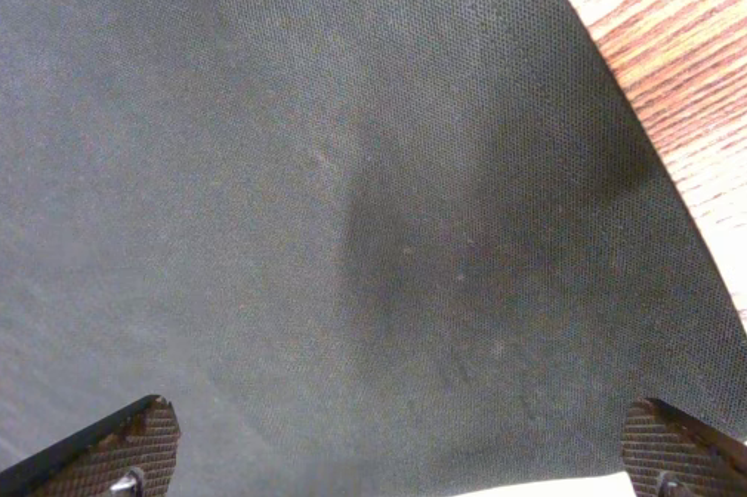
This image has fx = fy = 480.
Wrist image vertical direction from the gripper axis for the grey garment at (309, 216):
up
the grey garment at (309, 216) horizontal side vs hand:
left
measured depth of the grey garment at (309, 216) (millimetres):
160
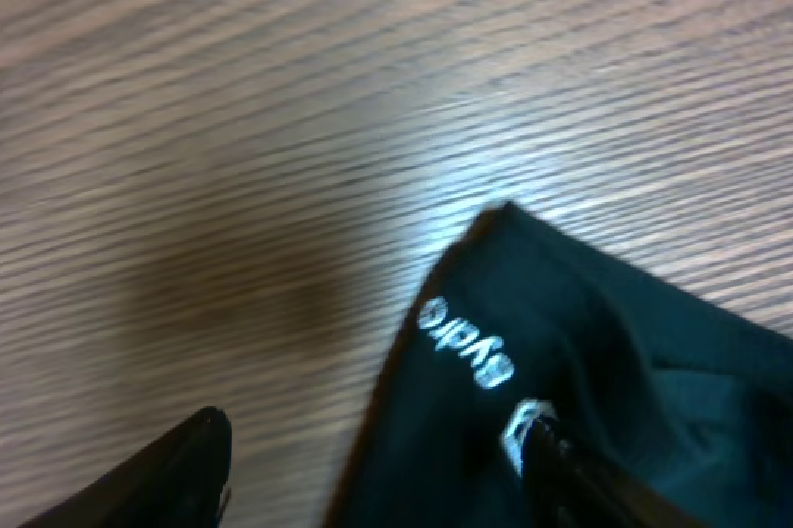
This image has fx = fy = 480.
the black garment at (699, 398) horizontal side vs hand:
right
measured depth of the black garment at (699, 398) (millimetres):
131
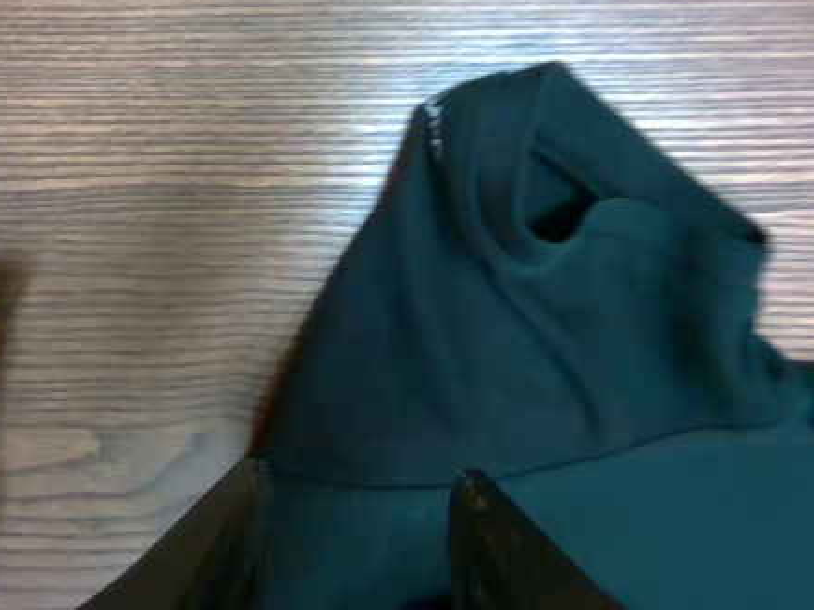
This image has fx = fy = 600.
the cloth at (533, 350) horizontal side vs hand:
right
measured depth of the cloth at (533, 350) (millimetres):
214
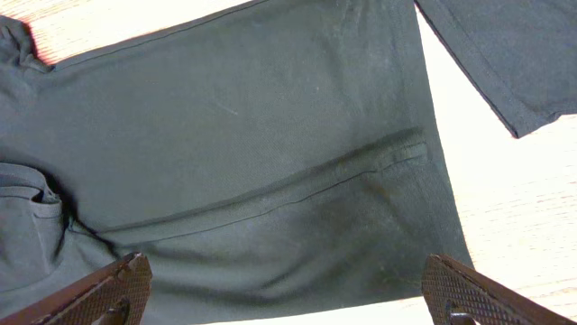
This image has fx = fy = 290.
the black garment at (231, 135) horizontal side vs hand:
left
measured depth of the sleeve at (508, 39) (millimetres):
244
